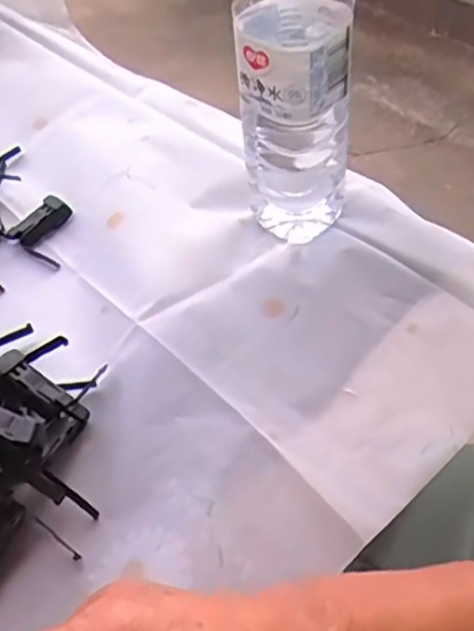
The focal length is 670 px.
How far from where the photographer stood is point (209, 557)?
12.63 inches

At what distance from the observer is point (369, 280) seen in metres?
0.44

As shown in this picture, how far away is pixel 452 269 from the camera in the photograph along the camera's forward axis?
1.427 feet

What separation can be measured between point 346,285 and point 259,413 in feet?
0.38

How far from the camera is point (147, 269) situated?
448 mm

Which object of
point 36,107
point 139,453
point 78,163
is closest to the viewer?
point 139,453

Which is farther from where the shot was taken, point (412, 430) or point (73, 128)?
point (73, 128)

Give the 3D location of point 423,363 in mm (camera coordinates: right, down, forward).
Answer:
(111, 29, 401)

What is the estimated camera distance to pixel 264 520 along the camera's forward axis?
1.085 ft

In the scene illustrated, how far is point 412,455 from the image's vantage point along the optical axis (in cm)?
35.9

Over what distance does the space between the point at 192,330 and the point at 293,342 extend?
0.203ft

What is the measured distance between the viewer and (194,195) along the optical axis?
50.1 cm

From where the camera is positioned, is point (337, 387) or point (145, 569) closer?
point (145, 569)

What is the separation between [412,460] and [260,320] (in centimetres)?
12.5

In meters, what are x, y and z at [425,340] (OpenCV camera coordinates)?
(0.115, 0.015, 0.412)

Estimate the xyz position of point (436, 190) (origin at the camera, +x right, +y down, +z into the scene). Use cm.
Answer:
(43.0, -26.9, 143.8)

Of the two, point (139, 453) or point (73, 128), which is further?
point (73, 128)

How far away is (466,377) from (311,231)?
0.15m

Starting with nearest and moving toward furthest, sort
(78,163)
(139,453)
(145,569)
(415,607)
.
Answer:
(415,607) < (145,569) < (139,453) < (78,163)

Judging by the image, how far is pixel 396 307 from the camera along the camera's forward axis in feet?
1.40

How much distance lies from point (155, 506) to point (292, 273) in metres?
0.18

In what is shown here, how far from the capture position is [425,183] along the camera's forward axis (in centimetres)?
145.5

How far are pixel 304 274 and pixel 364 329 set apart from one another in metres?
0.06
